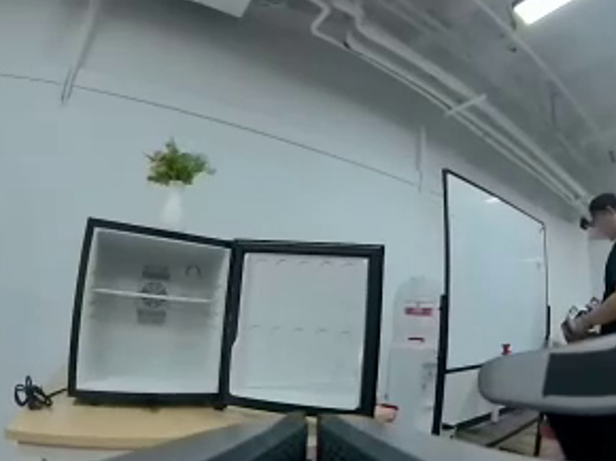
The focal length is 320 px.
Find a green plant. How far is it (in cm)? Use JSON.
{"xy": [173, 168], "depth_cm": 102.6}
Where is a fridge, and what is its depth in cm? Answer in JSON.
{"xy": [177, 319], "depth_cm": 104.3}
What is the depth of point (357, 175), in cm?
237.8
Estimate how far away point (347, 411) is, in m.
0.751
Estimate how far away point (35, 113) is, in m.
1.369
